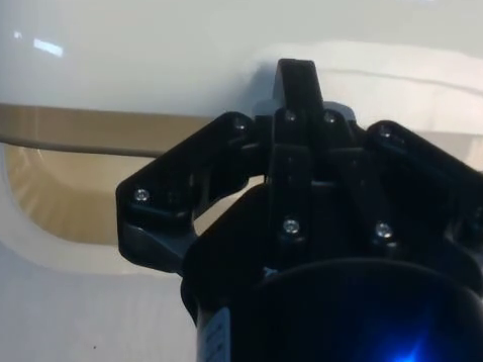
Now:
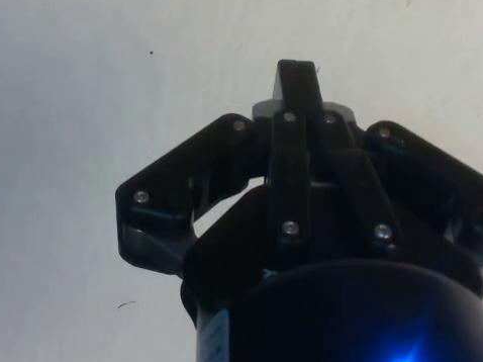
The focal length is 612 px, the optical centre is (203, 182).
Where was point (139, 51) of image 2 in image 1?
[86, 347]
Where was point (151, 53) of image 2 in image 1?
[95, 347]
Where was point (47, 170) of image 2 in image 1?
out of view
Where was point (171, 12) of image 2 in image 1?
[107, 319]
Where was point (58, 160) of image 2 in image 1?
out of view
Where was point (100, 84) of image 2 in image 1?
out of view
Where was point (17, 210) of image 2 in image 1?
out of view
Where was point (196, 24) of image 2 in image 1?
[126, 324]
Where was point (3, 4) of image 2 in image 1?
out of view
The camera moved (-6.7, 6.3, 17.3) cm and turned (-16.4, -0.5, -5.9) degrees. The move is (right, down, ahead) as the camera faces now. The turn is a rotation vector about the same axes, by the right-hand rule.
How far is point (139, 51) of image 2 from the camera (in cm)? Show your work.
Match in image 1: (86, 347)
Lens distortion: small
Corrected for the turn = (86, 347) rotated by (16.4, 0.5, 5.9) degrees = (88, 156)
Parallax in y = 156 - 51 = 105 px
Pixels from centre = 156 - 182 = -26 px
Depth = (focal length * move down - pixels from centre * move ahead) / parallax = (612 * 6.3 - (-26) * 17.3) / 105 = (3855.6 - (-449.8)) / 105 = 4305.4 / 105 = 41.0 cm
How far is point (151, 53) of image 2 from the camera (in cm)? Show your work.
Match in image 1: (95, 347)
Lens distortion: small
Corrected for the turn = (95, 347) rotated by (16.4, 0.5, 5.9) degrees = (97, 157)
Parallax in y = 157 - 53 = 104 px
Pixels from centre = 157 - 182 = -25 px
Depth = (focal length * move down - pixels from centre * move ahead) / parallax = (612 * 6.3 - (-25) * 17.3) / 104 = (3855.6 - (-432.5)) / 104 = 4288.1 / 104 = 41.2 cm
